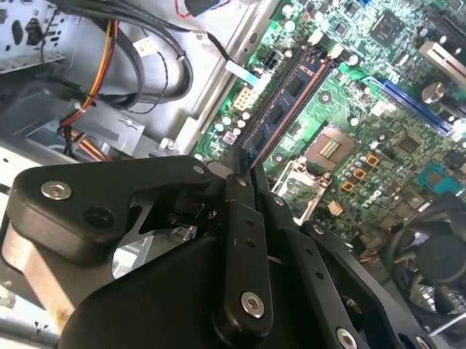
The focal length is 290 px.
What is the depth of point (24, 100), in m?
0.199
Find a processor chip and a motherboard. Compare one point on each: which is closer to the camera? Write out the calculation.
Processor chip: pixel (387, 29), depth: about 24.2 cm
Motherboard: pixel (348, 108), depth: about 27.6 cm
Depths: 24.2 < 27.6
Answer: processor chip
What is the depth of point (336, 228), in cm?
34.9
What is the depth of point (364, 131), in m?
0.287
